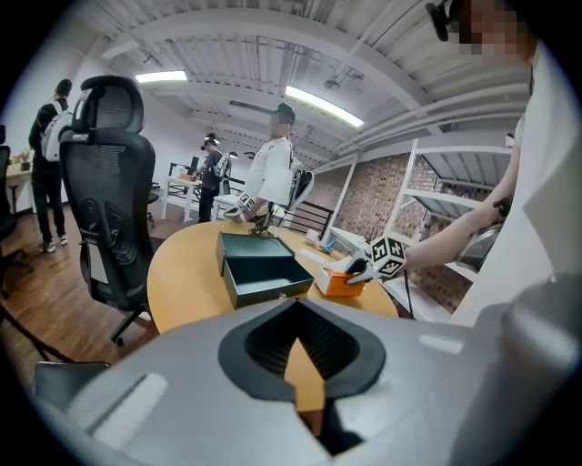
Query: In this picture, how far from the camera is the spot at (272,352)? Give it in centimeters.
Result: 7.2 cm.
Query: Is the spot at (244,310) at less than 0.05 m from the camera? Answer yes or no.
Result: No.
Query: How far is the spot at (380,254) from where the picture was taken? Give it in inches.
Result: 12.1 in.
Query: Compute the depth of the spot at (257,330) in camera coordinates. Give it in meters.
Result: 0.063 m.
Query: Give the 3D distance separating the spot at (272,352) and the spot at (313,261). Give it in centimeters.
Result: 60.9 cm.
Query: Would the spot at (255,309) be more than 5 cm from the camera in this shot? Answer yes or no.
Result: Yes.
